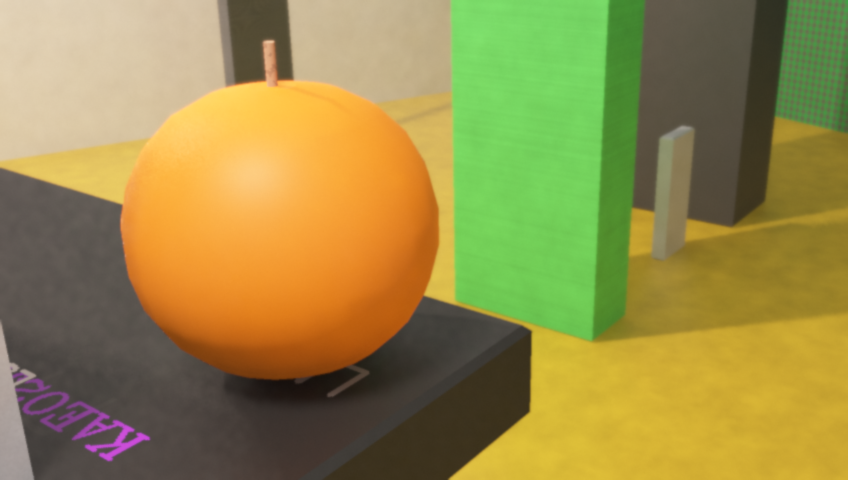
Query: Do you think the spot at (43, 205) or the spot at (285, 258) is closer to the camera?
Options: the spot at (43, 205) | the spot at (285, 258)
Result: the spot at (285, 258)
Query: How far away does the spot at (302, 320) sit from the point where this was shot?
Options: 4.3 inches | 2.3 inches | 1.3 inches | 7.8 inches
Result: 7.8 inches
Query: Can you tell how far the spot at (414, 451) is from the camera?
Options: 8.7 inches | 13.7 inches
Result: 8.7 inches
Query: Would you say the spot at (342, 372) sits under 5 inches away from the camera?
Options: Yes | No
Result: No
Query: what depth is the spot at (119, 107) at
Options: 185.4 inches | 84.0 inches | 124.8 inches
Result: 124.8 inches
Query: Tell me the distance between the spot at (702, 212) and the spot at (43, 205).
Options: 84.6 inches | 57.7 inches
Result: 84.6 inches
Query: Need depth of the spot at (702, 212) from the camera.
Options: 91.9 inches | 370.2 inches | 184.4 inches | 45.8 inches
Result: 91.9 inches
